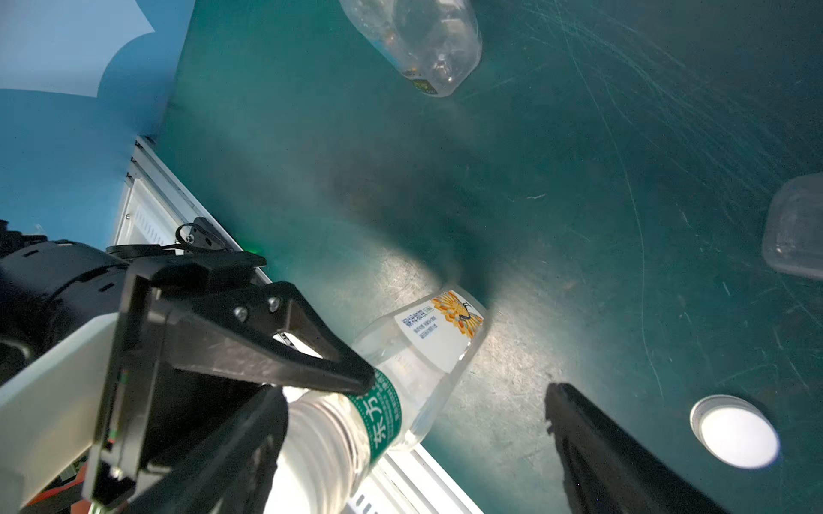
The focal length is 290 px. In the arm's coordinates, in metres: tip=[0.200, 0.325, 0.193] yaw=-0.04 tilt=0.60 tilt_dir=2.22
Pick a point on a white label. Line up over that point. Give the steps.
White label: pixel (433, 325)
Going straight down, the gripper lands at: (494, 299)
Error right in the picture ≈ -0.026 m
Error up in the picture ≈ -0.002 m
Picture right, in the arm's axes = (cos(yaw), sin(yaw)) = (cos(-0.04), sin(-0.04)) = (0.999, -0.040)
Picture up, in the arm's axes = (-sin(yaw), cos(yaw)) = (0.040, 0.999)
Move = error right × picture right + error up × picture up = -0.026 × (0.999, -0.040) + (-0.002) × (0.040, 0.999) = (-0.026, -0.001) m
Target = tip + move = (0.200, 0.325) + (-0.026, -0.001) = (0.174, 0.324) m
Length of the move = √((-0.026)² + (-0.001)²) = 0.026 m
Already lined up (within 0.02 m)? 0.026 ≥ 0.02, so no
